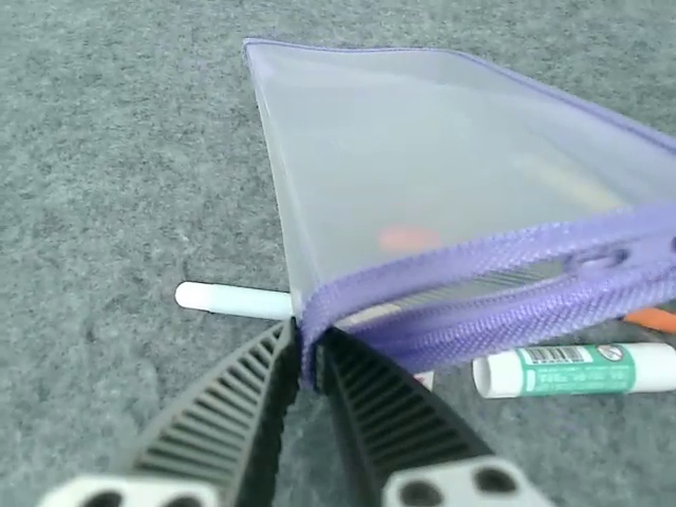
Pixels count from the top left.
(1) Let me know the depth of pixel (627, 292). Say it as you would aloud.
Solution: Thirteen centimetres
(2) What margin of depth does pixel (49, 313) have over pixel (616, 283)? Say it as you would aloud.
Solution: Eight centimetres
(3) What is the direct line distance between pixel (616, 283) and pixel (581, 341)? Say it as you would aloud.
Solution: Ten centimetres
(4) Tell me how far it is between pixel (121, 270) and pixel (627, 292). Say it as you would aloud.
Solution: Nineteen centimetres
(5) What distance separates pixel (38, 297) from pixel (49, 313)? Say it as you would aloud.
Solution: One centimetre
